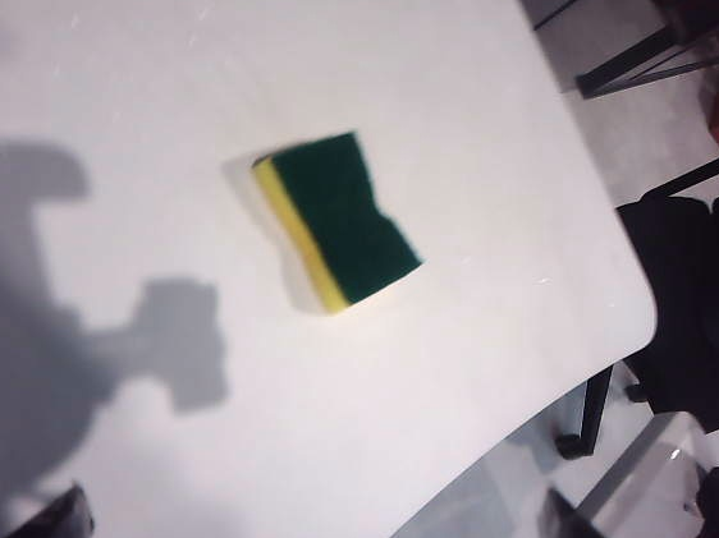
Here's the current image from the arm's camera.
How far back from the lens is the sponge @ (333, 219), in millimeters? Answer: That's 364 millimeters.
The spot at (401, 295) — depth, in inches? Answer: Estimated at 16.0 inches.
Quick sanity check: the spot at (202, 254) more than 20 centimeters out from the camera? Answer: Yes.
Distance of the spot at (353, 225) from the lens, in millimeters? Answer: That's 372 millimeters.
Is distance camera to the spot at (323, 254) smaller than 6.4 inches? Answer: No.
